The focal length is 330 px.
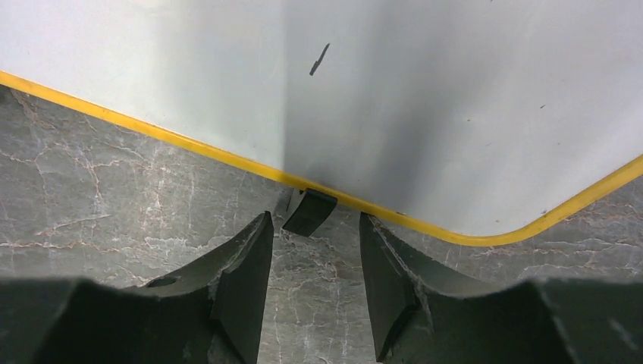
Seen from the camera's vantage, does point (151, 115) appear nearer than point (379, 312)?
No

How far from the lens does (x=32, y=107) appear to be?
146 mm

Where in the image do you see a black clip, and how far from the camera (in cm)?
(309,211), 13.2 cm

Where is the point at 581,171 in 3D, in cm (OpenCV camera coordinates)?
(8.5, -0.4, 10.5)

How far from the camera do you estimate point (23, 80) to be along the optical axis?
118 mm

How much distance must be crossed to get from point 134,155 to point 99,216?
0.035m

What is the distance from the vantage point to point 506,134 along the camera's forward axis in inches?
3.98

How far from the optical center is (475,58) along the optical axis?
0.087 metres

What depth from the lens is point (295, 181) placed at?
129 mm

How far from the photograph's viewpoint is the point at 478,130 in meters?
0.102

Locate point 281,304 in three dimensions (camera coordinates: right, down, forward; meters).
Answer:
(-0.020, 0.063, 0.171)

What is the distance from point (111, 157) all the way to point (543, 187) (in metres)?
0.180

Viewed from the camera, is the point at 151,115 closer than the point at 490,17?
No

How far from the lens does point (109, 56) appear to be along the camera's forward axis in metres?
0.106

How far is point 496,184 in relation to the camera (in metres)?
0.117

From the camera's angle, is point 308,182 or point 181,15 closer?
point 181,15

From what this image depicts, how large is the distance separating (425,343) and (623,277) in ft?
0.636

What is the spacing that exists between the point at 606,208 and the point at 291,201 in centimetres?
16.7
